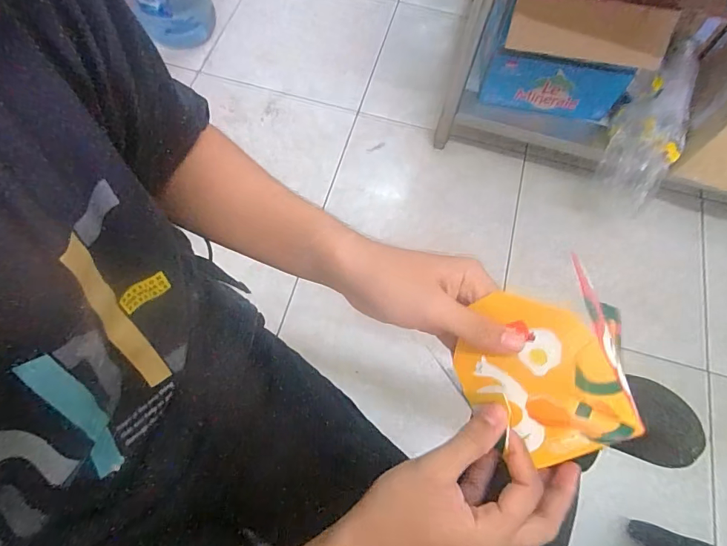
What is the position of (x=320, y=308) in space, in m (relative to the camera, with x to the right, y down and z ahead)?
(-0.127, 0.105, 1.261)

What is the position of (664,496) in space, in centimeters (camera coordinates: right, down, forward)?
(77.9, 58.0, 109.6)

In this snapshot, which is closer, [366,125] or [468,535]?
[468,535]

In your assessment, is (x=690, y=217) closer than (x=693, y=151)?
No

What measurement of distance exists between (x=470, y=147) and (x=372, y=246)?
133.3cm

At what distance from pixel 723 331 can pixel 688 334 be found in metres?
0.142

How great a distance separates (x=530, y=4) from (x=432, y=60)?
63.0 centimetres

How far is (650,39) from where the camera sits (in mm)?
1047

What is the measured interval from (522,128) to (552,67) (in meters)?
0.199

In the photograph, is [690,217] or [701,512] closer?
[701,512]

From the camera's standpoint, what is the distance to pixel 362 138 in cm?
155.1

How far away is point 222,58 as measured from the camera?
167.0 cm

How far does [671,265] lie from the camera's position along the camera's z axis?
1.372 meters

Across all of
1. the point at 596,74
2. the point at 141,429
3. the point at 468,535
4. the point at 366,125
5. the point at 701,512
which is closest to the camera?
the point at 468,535

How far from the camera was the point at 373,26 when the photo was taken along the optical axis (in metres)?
1.768

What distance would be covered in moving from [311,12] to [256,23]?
23.4 centimetres

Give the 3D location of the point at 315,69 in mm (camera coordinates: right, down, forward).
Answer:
(-187, -794, 1649)

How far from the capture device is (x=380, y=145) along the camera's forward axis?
1545 millimetres

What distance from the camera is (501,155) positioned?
1.494 meters

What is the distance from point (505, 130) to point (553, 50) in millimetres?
302

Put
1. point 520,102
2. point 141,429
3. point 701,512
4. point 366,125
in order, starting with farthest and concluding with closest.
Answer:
1. point 366,125
2. point 520,102
3. point 701,512
4. point 141,429

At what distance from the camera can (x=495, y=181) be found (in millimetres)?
1478

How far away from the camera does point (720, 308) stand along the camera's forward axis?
137.6cm
